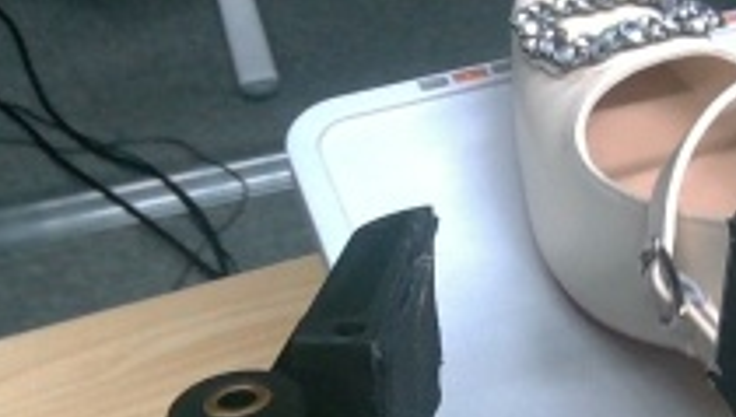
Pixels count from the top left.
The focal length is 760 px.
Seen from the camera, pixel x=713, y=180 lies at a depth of 0.20 m.
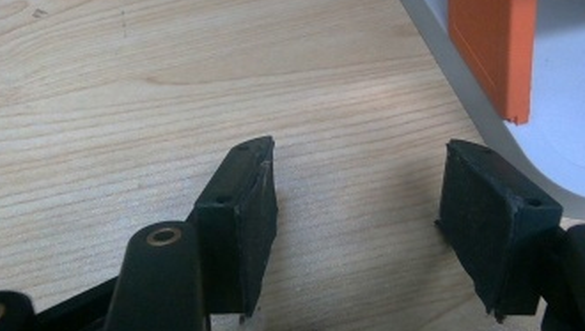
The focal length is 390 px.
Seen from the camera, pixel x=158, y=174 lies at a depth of 0.12 m.
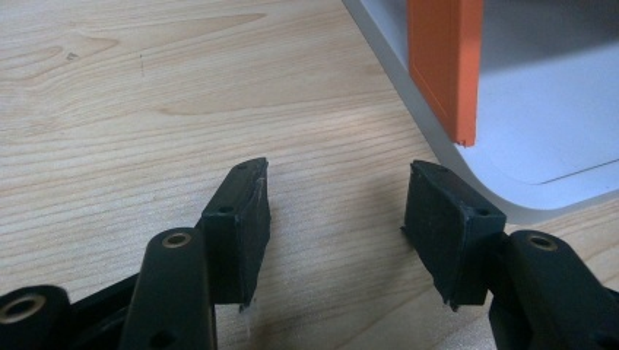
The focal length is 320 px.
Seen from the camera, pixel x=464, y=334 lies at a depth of 0.09 m.
